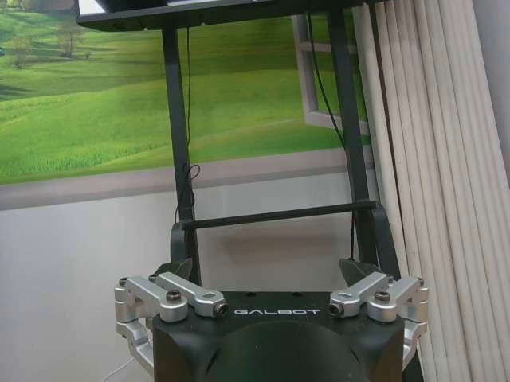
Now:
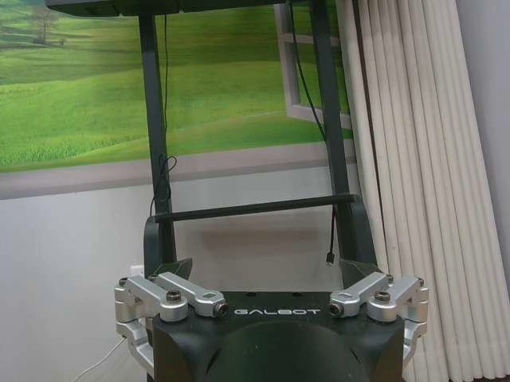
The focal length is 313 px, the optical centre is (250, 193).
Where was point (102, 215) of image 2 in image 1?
[126, 221]
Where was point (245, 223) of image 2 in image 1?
[264, 228]
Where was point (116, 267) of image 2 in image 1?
[140, 271]
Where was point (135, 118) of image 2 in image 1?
[158, 127]
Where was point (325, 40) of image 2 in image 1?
[343, 49]
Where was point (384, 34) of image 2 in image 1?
[402, 41]
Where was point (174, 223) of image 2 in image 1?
[197, 229]
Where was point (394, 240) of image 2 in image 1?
[415, 246]
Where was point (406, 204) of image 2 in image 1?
[425, 209]
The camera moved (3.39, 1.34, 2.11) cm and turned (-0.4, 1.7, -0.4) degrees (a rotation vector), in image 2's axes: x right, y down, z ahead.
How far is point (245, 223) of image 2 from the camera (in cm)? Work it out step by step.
In image 1: (264, 228)
Lens distortion: small
Without the rotation = (264, 228) rotated by (0.4, -1.7, 0.4) degrees = (254, 226)
Disparity in x = 254 - 245 = 9 px, too small to triangulate
Depth ≈ 102.2 cm
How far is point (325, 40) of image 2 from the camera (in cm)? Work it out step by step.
In image 1: (343, 49)
Lens distortion: small
Without the rotation = (343, 49) rotated by (0.4, -1.7, 0.4) degrees = (334, 48)
Disparity in x = 334 - 325 = 9 px, too small to triangulate
Depth ≈ 91.2 cm
